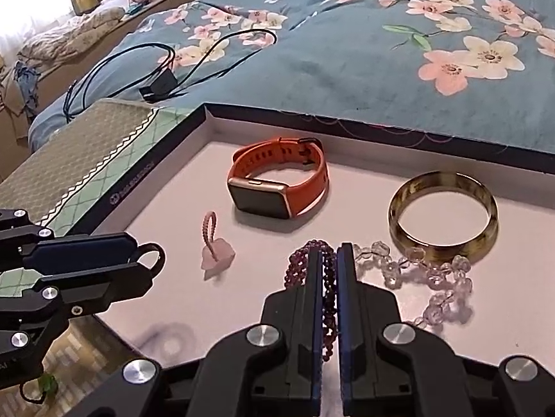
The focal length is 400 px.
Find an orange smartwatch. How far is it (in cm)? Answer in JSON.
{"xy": [260, 197], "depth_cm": 23.3}
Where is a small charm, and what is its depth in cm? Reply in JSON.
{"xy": [218, 255], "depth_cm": 22.1}
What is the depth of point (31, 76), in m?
1.604
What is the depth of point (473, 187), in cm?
21.8
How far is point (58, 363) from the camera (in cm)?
17.9
